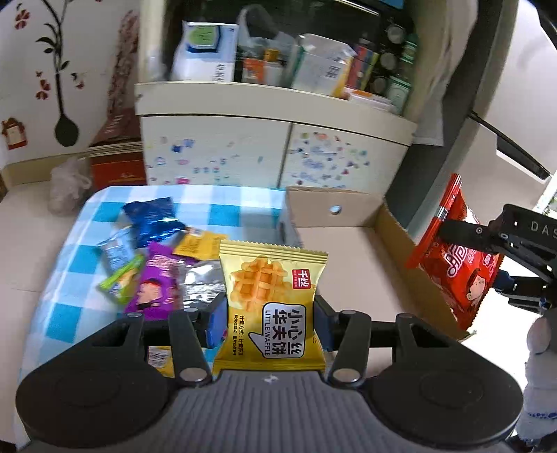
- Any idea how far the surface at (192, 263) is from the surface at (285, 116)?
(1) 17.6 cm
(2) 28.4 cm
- 2
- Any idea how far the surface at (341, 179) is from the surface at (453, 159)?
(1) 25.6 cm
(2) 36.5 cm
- 1
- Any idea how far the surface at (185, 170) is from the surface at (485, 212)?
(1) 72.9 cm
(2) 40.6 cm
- 1
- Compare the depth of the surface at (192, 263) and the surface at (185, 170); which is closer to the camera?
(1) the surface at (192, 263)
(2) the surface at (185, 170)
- 1
